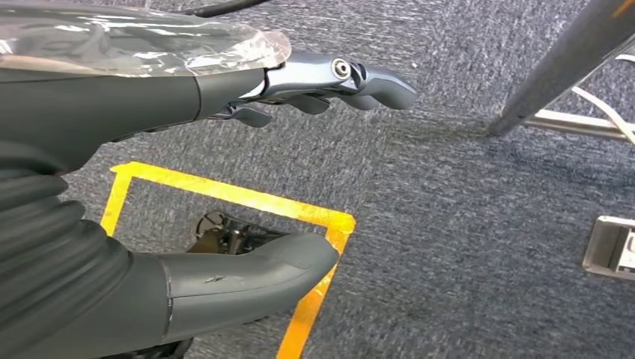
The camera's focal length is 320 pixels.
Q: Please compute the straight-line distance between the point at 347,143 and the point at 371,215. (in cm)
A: about 16 centimetres
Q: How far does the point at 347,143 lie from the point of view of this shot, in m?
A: about 0.71 metres
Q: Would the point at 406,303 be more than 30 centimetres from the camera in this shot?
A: yes
